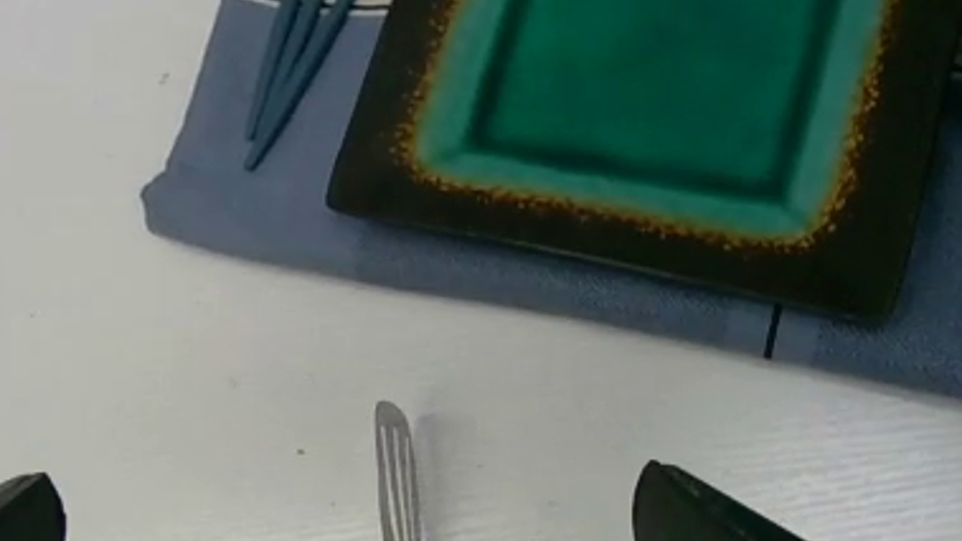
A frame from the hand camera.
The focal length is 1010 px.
In which direction, left or right, would the green square plate at column 671, row 29 need to slide to be horizontally centred in this wrist-camera image?
A) left
B) right
A
Will moving the gripper forward by 0.12 meters overshoot the green square plate at column 671, row 29 at the fingertips?
A) Yes
B) No
B
